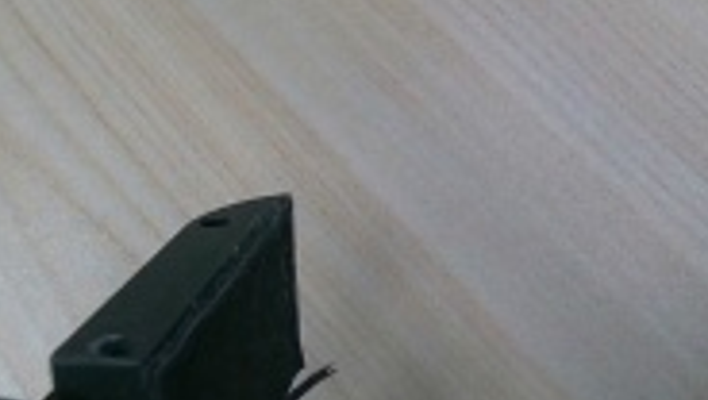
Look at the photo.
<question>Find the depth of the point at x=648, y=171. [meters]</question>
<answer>0.126</answer>
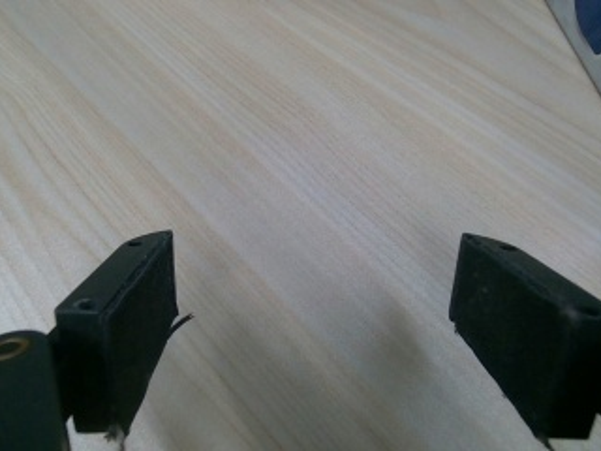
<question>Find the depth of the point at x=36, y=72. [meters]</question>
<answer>0.151</answer>
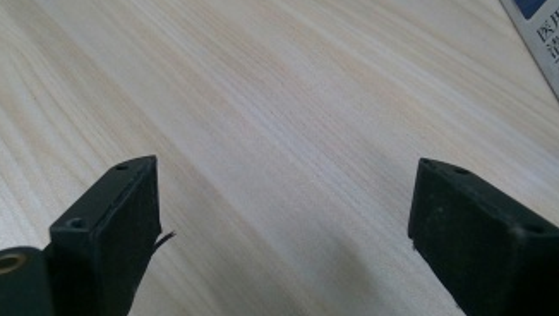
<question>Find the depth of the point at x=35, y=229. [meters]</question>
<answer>0.122</answer>
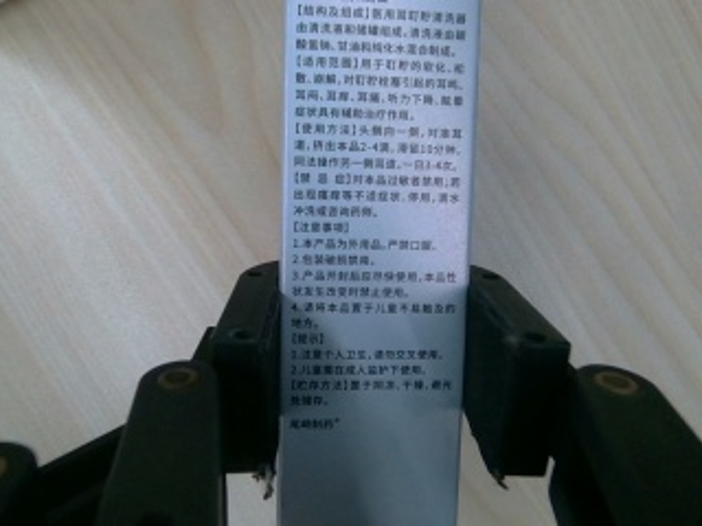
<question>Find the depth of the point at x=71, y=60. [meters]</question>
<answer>0.168</answer>
